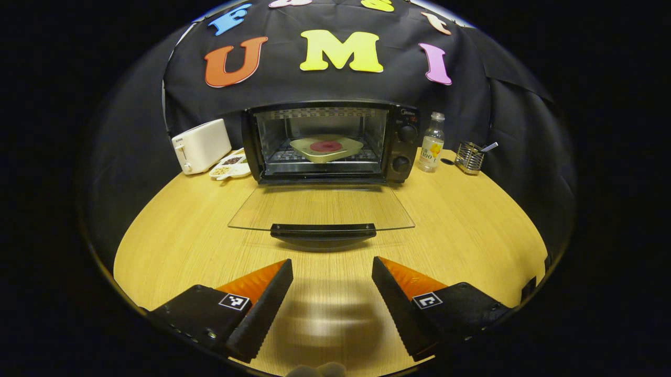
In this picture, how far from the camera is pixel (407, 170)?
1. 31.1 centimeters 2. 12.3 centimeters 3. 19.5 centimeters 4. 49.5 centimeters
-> 1
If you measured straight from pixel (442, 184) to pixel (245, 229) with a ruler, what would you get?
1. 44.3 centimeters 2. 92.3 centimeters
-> 1
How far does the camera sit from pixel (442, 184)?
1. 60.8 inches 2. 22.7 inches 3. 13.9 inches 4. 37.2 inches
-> 3
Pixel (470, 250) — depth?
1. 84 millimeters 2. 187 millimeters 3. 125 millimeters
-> 2
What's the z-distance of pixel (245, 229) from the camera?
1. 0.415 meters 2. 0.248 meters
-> 2
